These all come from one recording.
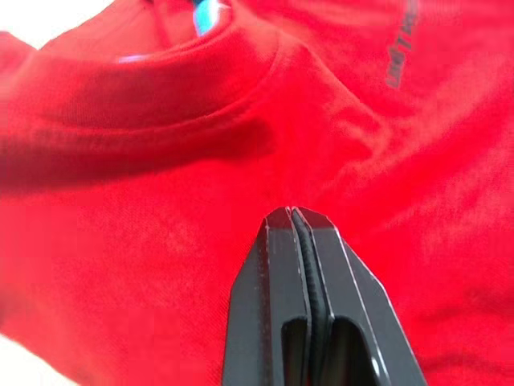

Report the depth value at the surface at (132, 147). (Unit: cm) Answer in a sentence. Along the camera's viewing axis, the surface at (132, 147) is 9.8cm out.
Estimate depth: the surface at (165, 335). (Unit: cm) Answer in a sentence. The camera sees the surface at (165, 335) at a depth of 8.8cm.
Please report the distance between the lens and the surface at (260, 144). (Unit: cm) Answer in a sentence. From the lens, the surface at (260, 144) is about 10.7cm away.
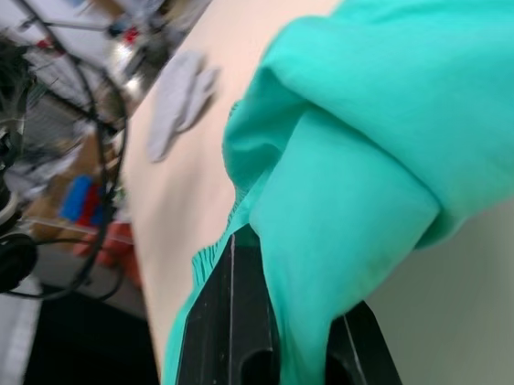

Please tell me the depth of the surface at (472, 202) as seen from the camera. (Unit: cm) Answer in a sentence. In this image, the depth of the surface at (472, 202) is roughly 6.2cm.
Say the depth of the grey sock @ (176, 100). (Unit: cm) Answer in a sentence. Relative to the camera, the grey sock @ (176, 100) sits at a depth of 49.4cm.
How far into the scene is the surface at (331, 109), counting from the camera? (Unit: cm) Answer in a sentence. In this image, the depth of the surface at (331, 109) is roughly 6.6cm.
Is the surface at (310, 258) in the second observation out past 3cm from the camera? yes
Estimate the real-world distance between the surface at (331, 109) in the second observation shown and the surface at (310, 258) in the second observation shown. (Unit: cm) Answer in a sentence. The surface at (331, 109) in the second observation shown and the surface at (310, 258) in the second observation shown are 2.7cm apart.
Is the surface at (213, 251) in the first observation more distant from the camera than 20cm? no
